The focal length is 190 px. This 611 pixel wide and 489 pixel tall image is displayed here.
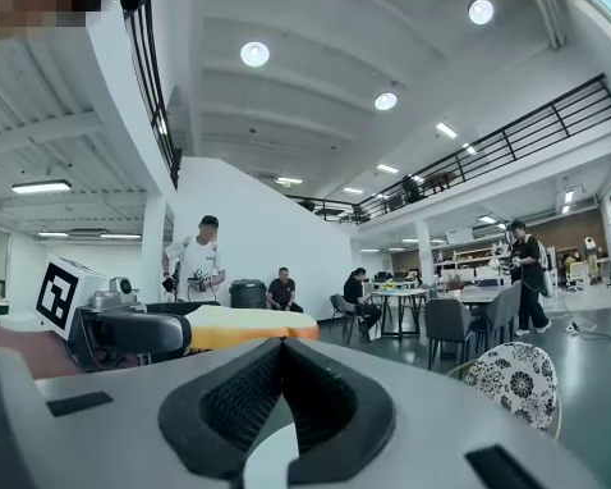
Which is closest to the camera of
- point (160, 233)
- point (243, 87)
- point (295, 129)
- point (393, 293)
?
point (160, 233)

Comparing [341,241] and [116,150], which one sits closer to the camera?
[116,150]

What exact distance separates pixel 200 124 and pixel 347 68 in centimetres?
420.5

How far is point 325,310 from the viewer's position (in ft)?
12.791

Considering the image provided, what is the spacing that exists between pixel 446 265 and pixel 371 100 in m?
4.911

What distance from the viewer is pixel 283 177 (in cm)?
716.5

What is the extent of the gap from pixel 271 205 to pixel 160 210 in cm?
203.8

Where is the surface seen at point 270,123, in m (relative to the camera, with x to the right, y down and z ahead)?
(-0.972, -3.585, 5.093)

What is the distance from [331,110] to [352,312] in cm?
547.2

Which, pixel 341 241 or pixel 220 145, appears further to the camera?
pixel 220 145

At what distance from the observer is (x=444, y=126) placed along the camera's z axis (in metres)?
4.153

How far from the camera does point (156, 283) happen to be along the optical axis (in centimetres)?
208.3

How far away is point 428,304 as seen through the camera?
5.281 feet

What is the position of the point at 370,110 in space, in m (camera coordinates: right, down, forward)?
(2.061, -4.052, 5.155)

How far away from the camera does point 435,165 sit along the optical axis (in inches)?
171.69

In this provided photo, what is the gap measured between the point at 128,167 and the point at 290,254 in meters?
3.028

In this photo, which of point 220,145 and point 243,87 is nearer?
point 243,87

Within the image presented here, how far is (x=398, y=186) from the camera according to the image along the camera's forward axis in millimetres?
5550

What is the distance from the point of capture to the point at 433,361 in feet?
5.999

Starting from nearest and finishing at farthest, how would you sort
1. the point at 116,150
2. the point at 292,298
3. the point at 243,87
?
the point at 116,150
the point at 292,298
the point at 243,87

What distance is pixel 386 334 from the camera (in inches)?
117.74

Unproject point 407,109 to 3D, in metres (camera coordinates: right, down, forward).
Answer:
(2.861, -3.634, 4.409)

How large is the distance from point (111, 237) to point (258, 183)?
402.0cm
